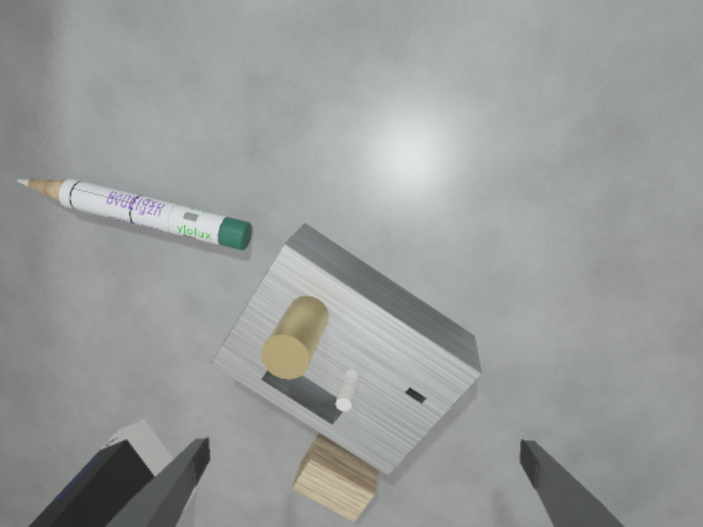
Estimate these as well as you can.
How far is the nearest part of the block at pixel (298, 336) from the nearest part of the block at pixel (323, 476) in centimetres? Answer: 3
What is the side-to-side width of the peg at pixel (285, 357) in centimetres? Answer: 2
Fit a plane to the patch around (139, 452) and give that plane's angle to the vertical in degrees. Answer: 0
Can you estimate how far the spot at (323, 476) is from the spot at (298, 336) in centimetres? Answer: 14
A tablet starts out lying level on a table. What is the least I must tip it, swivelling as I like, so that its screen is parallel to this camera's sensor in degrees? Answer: 21
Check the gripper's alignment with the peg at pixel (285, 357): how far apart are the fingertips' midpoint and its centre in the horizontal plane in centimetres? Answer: 4
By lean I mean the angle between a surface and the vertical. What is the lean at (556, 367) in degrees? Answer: 90
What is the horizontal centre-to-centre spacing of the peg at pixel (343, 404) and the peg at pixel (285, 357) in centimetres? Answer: 4
